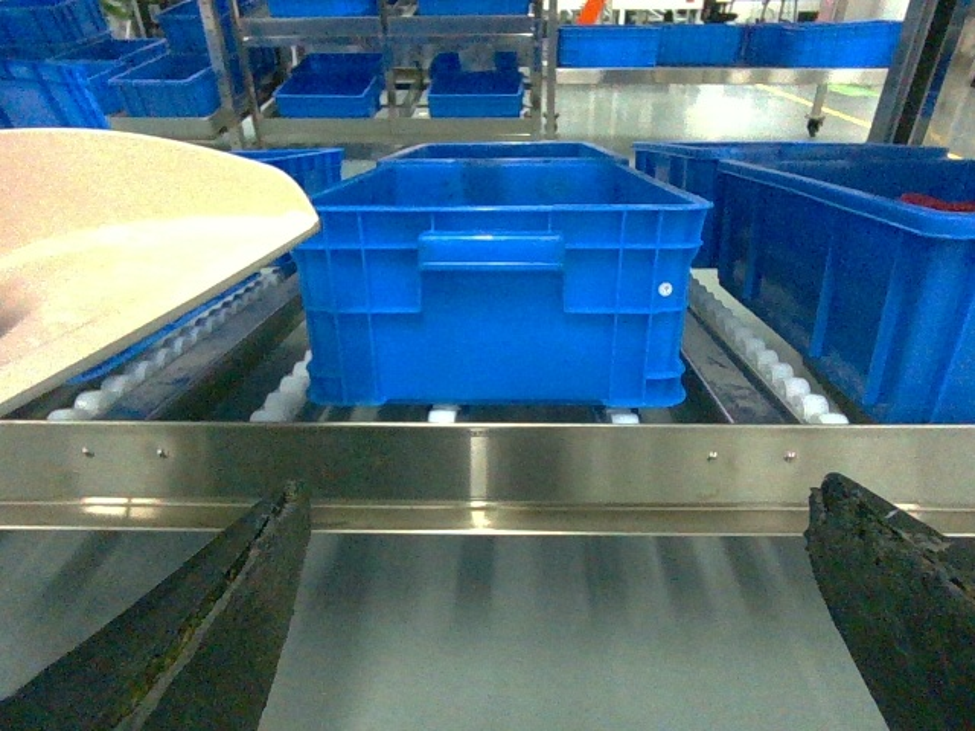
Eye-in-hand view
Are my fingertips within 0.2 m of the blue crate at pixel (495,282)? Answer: Nope
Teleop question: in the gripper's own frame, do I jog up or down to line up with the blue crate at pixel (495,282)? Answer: Down
